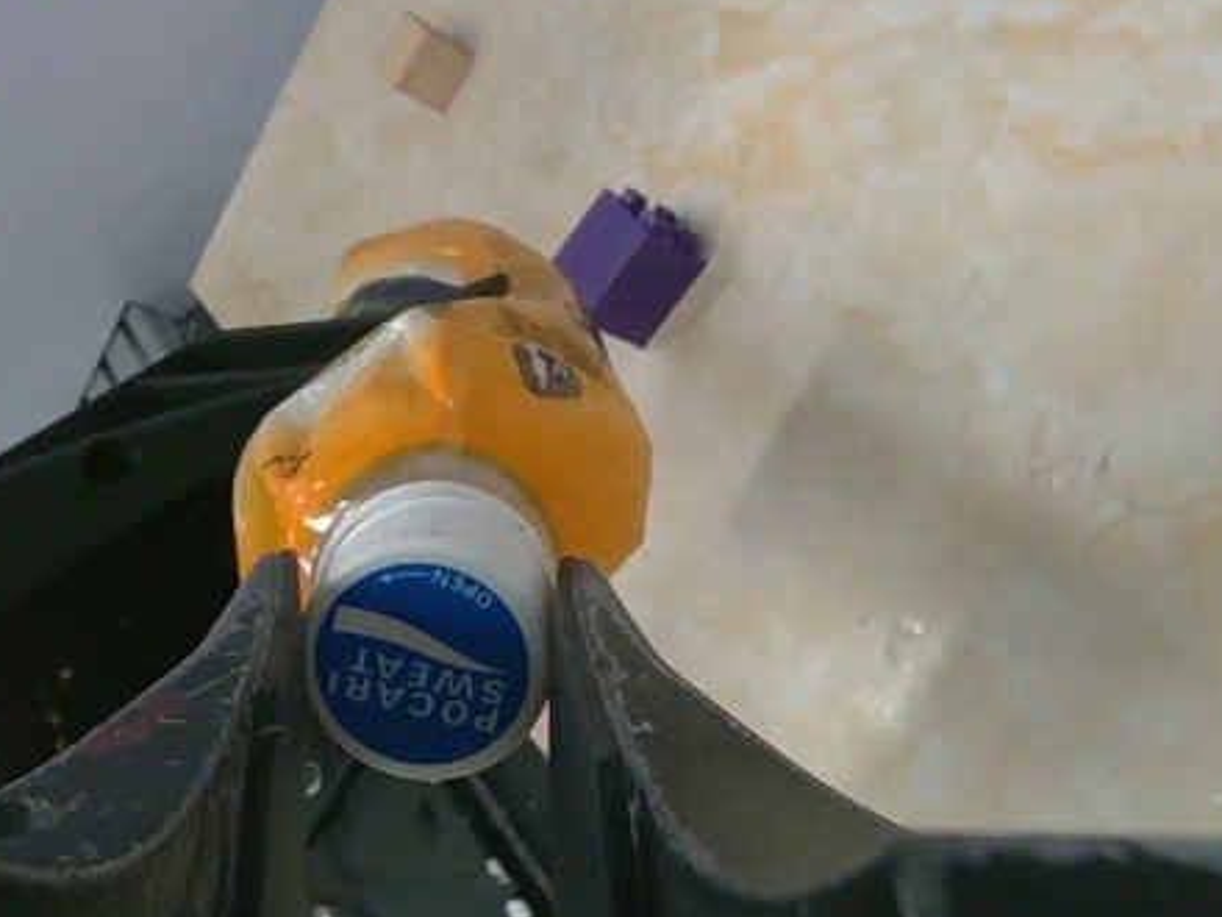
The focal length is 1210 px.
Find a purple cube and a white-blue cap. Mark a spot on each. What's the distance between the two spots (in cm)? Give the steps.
Purple cube: at (634, 257), depth ~ 39.6 cm
White-blue cap: at (429, 571), depth ~ 12.8 cm
Offset across the image ~ 9.0 cm
Depth offset = 39.6 - 12.8 = 26.8 cm
Distance = sqrt(offset across the image**2 + depth offset**2) = sqrt(9.0**2 + 26.8**2) = 28.3 cm
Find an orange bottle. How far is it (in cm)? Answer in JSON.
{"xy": [487, 426], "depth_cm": 17.2}
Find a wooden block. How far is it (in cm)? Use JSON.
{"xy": [429, 62], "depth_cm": 54.3}
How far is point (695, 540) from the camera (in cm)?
38.6
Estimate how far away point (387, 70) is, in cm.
54.9
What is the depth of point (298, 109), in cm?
67.0
